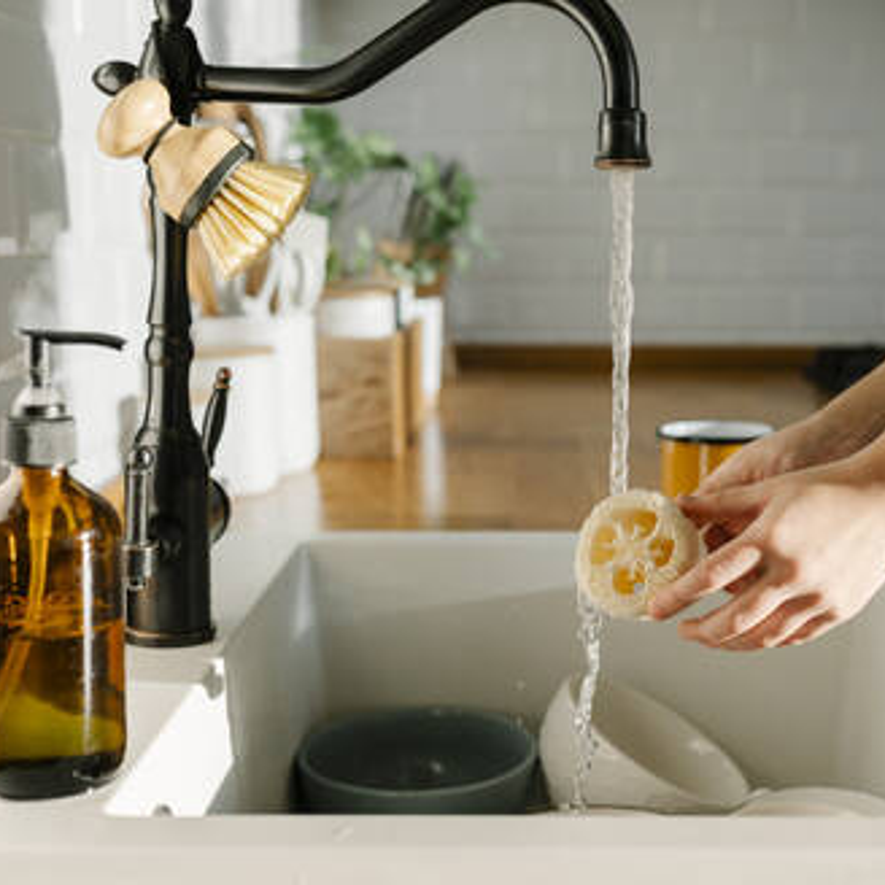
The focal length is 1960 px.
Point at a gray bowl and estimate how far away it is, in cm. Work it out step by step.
Location: (416, 764)
Edge pixels: (298, 767), (535, 759)
Size in pixels = sqrt((535 - 298)**2 + (767 - 759)**2) = 237 px
Physical size ~ 14.2 cm
Depth = focal length * physical size / size in pixels = 1960 * 14.2 / 237 = 117.4 cm
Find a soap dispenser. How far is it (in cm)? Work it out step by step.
Location: (41, 605)
Edge pixels: (41, 330), (41, 794)
Size in pixels = 794 - 330 = 464 px
Physical size ~ 20.2 cm
Depth = focal length * physical size / size in pixels = 1960 * 20.2 / 464 = 85.3 cm
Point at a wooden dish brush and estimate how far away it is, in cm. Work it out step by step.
Location: (203, 176)
Edge pixels: (111, 103), (279, 236)
Size in pixels = sqrt((279 - 111)**2 + (236 - 103)**2) = 214 px
Physical size ~ 10.1 cm
Depth = focal length * physical size / size in pixels = 1960 * 10.1 / 214 = 92.5 cm
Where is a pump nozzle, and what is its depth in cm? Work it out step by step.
Location: (44, 403)
Edge pixels: (28, 465), (68, 333)
Size in pixels = sqrt((68 - 28)**2 + (465 - 333)**2) = 138 px
Physical size ~ 5.9 cm
Depth = focal length * physical size / size in pixels = 1960 * 5.9 / 138 = 83.8 cm
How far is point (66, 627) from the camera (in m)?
0.86
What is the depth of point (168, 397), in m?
1.00
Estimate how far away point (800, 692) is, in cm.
125.3
